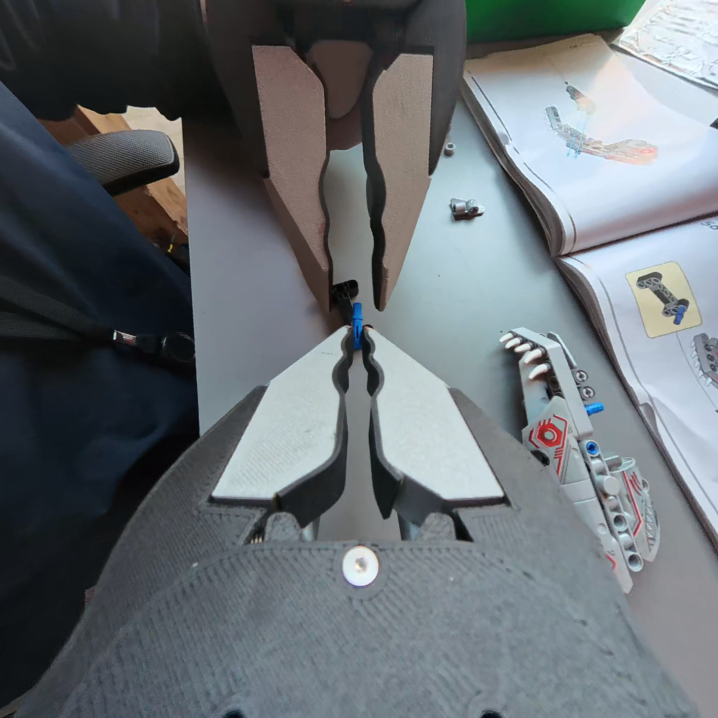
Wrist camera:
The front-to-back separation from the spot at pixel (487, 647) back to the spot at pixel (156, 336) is 19.7 cm.
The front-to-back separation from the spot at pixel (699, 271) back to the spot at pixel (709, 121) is 4.7 cm.
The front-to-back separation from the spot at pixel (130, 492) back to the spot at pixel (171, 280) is 5.3 cm.
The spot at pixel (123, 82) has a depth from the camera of 23.6 cm.
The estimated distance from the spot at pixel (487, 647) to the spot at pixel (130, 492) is 26.1 cm.
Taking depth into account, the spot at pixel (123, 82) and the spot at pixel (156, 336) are 20.0 cm apart.
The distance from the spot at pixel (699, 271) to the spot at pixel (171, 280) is 37.6 cm.
